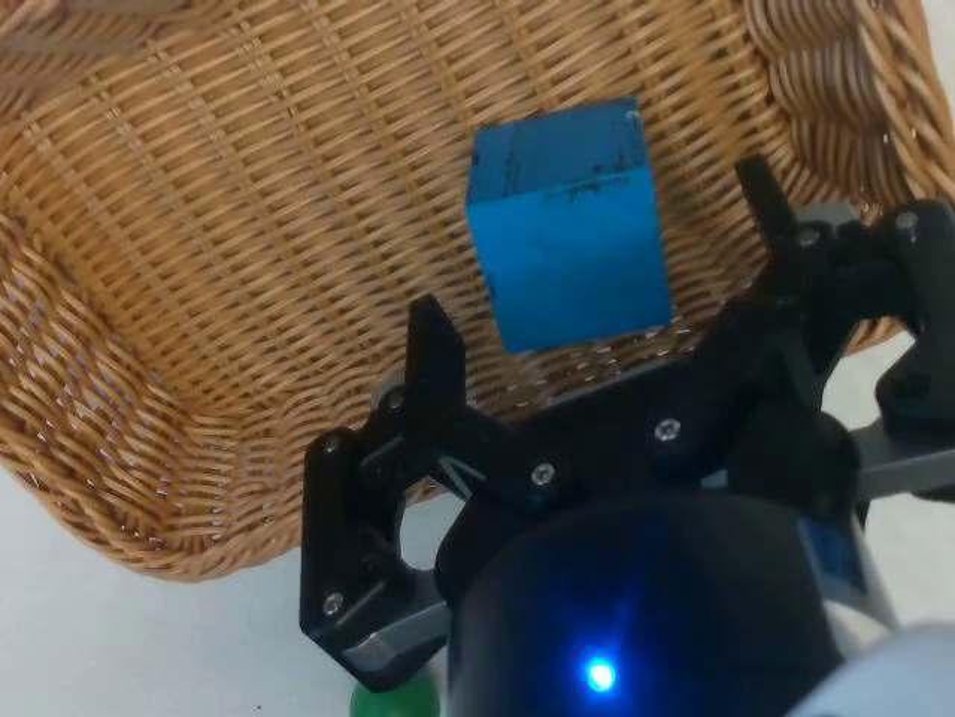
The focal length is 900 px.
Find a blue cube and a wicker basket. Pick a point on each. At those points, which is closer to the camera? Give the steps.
Blue cube: at (567, 226), depth ≈ 23.9 cm
Wicker basket: at (226, 299), depth ≈ 31.9 cm
Compare the depths: 23.9 < 31.9
Closer to the camera: blue cube
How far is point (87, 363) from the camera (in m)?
0.321
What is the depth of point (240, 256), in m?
0.309
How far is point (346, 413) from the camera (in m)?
0.326
